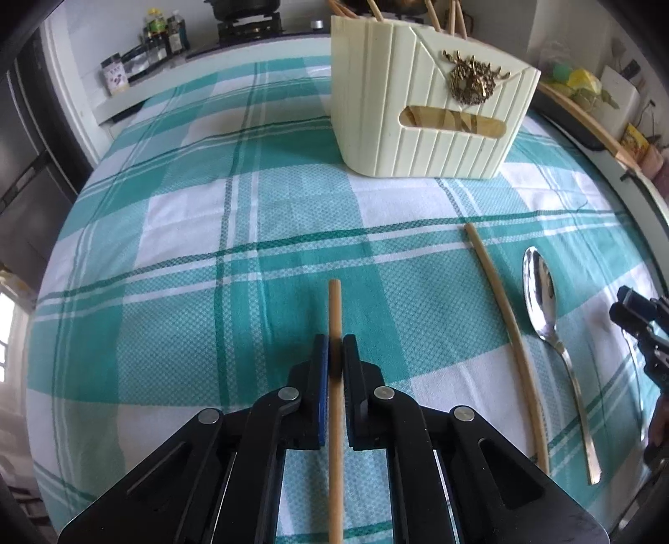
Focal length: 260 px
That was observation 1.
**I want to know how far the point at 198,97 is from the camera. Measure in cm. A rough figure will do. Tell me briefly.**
Roughly 33 cm.

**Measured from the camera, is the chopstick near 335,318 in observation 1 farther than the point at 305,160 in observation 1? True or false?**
False

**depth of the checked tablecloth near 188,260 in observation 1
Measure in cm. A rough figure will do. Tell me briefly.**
Roughly 16 cm from the viewpoint.

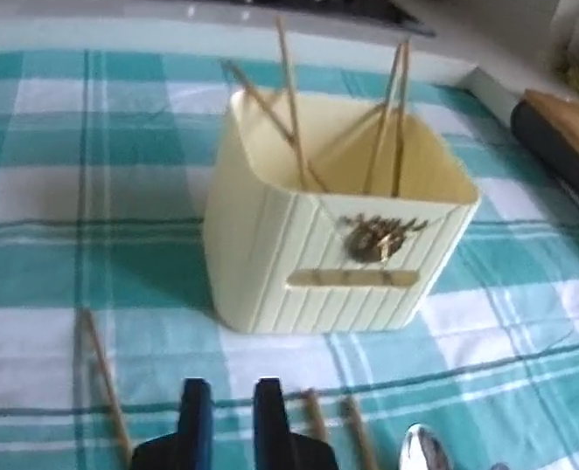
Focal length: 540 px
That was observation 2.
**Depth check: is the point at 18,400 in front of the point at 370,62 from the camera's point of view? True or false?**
True

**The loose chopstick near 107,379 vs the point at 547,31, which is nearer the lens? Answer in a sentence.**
That would be the loose chopstick near 107,379.

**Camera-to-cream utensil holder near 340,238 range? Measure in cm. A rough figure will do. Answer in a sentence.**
I'd say 32 cm.

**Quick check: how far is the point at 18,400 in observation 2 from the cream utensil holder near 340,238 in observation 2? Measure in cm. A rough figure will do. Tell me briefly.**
Around 22 cm, point to point.

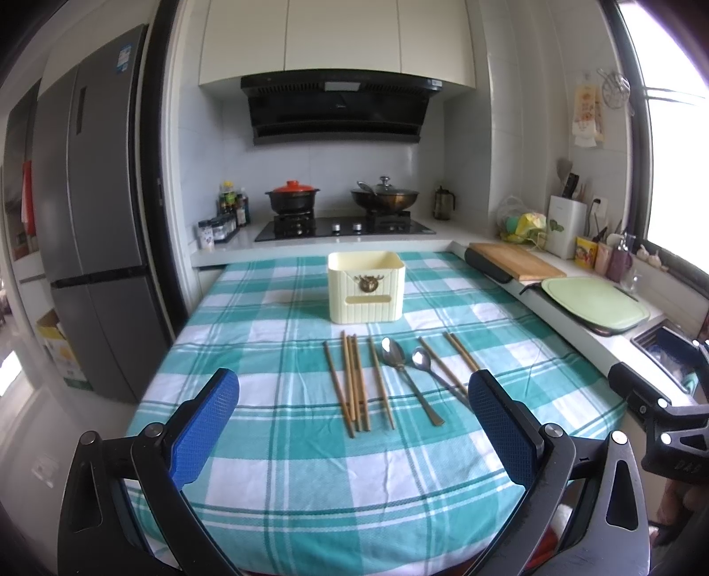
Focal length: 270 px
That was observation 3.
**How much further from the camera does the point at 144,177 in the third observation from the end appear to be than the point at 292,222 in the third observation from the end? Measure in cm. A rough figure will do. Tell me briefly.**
Something like 4 cm.

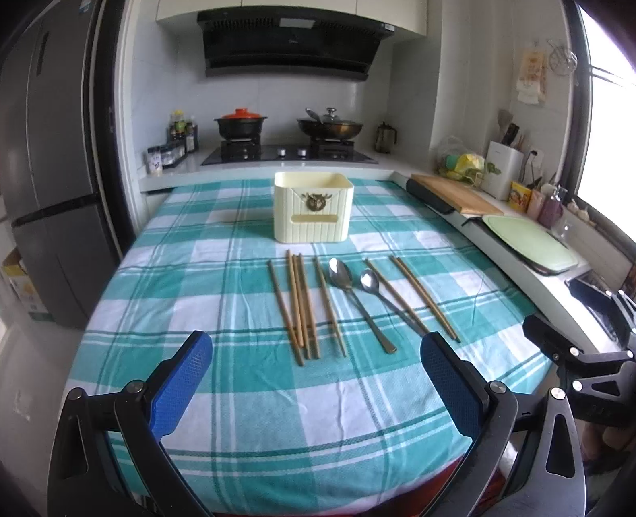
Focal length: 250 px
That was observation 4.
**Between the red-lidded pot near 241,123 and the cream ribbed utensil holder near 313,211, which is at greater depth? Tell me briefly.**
Farther: the red-lidded pot

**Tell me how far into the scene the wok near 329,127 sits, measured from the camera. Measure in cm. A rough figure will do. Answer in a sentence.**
It's about 98 cm away.

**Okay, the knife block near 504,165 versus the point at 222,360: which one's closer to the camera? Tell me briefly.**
The point at 222,360, by the look of it.

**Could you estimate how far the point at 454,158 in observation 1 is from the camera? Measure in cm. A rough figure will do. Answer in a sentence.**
I'd estimate 18 cm.

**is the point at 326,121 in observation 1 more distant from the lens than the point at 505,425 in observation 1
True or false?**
True

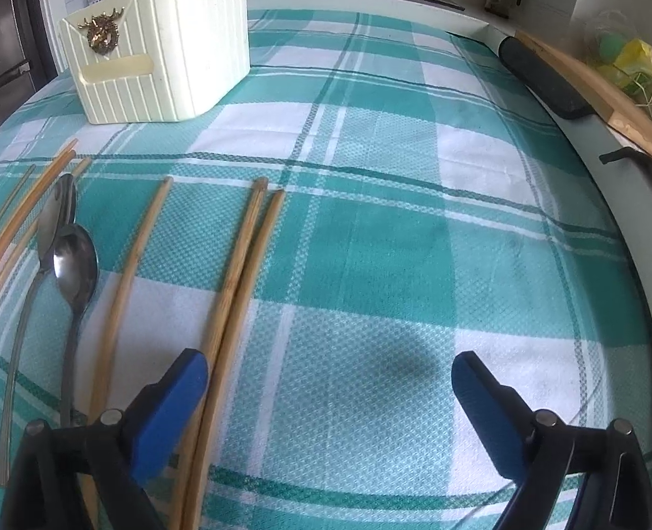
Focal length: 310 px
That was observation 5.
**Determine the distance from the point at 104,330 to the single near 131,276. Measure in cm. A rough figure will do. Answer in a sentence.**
That's roughly 3 cm.

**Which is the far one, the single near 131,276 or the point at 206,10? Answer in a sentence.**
The point at 206,10 sits farther back.

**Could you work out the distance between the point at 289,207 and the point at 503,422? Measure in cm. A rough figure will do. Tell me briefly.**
Around 14 cm.

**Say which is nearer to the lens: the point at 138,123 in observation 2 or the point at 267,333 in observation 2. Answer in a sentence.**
The point at 267,333 in observation 2 is closer to the camera.

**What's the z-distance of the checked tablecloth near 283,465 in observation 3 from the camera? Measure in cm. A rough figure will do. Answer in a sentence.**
That's 29 cm.

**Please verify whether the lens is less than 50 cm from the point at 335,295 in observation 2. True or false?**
True

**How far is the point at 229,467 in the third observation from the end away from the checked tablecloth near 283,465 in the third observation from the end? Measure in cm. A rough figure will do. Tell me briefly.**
About 7 cm, straight-line.

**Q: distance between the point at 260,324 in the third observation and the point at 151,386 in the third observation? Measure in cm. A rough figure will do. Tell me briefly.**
Best guess: 29 cm.

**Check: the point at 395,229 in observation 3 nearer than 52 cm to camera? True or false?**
False

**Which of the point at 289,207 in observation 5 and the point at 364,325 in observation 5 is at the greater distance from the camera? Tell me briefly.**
Looks like the point at 289,207 in observation 5.

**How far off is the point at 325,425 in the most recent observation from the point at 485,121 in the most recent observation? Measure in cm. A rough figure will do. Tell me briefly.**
Around 28 cm.

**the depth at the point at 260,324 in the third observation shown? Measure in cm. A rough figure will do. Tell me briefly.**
Maybe 59 cm.

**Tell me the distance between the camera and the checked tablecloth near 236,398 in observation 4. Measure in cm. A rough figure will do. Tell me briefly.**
Somewhere near 24 cm.

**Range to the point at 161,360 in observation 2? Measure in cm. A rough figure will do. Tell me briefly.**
Looks like 34 cm.

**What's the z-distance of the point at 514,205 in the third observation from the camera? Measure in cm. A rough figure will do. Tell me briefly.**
Depth: 101 cm.

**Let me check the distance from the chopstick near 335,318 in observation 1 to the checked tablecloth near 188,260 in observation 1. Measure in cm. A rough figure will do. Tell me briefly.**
approx 11 cm

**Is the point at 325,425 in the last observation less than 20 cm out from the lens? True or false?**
True

